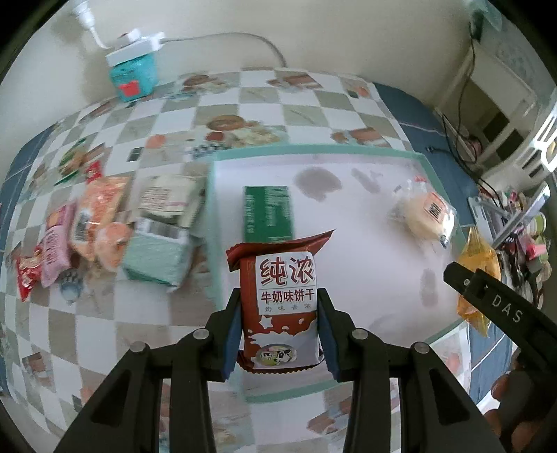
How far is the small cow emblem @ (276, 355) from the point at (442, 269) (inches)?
About 9.5 in
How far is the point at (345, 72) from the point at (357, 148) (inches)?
About 12.3 in
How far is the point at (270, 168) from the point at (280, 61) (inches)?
About 12.4 in
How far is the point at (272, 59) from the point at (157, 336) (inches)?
About 20.0 in
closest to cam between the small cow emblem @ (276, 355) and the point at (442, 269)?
The small cow emblem @ (276, 355)
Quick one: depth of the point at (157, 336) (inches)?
About 6.3 in
